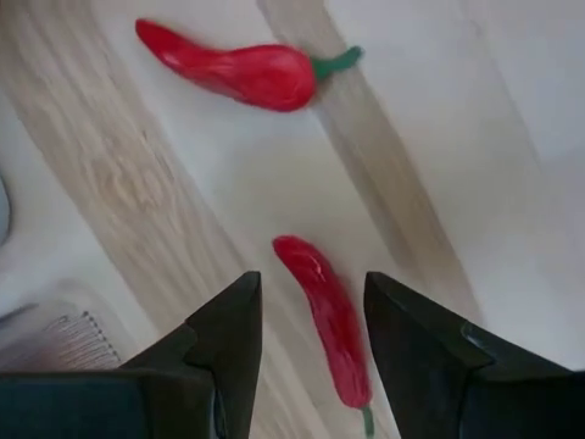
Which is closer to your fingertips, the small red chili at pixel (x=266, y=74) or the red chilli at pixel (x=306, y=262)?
The red chilli.
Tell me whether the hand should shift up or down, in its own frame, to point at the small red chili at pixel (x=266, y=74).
Up.
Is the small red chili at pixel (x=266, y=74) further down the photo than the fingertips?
No.
